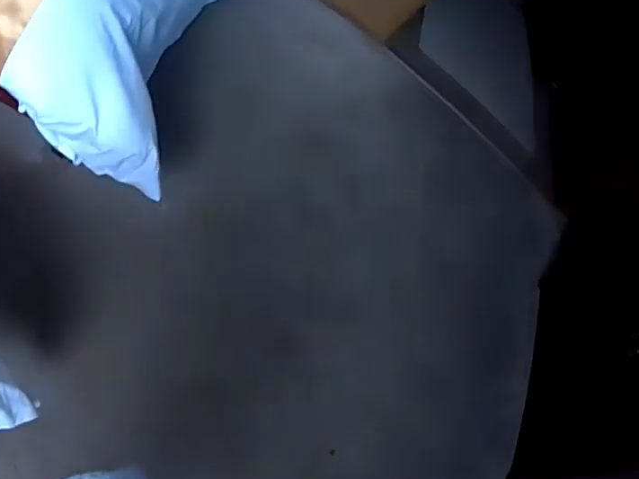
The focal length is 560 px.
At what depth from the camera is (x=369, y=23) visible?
1.93 metres

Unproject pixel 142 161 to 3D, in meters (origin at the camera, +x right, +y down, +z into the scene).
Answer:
(-0.314, -0.141, 0.952)

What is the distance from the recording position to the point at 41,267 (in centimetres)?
99.9

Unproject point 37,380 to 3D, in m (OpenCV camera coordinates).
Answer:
(-0.523, 0.275, 0.930)

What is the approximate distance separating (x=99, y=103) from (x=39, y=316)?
1.461 ft

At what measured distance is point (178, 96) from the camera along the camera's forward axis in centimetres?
132.1

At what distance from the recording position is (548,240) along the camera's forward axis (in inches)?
90.73

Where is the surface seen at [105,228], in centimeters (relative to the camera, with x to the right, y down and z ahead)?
(-45.4, -2.5, 111.8)

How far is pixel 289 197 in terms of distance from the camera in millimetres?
1453

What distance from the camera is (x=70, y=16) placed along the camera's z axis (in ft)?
2.42

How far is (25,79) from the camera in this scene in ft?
2.54

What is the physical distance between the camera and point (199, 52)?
1405mm

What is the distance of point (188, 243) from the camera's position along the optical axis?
1.23 m
